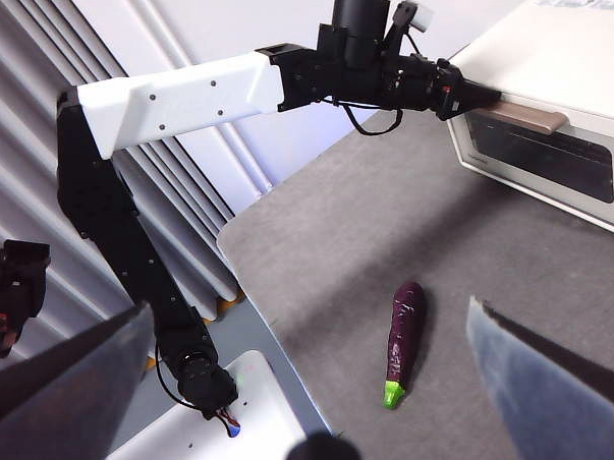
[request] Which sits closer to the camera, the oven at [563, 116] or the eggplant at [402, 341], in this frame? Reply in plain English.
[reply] The oven is nearer.
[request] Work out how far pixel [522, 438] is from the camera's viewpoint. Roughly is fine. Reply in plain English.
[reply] Maybe 53 mm.
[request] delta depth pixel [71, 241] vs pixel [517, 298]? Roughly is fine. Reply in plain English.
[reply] 949 mm.
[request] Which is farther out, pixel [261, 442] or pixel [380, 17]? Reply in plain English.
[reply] Pixel [380, 17] is deeper.
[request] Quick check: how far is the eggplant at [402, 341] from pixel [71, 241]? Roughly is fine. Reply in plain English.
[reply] Roughly 1306 mm.
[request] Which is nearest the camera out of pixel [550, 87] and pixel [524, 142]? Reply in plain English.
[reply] Pixel [550, 87] is closer to the camera.
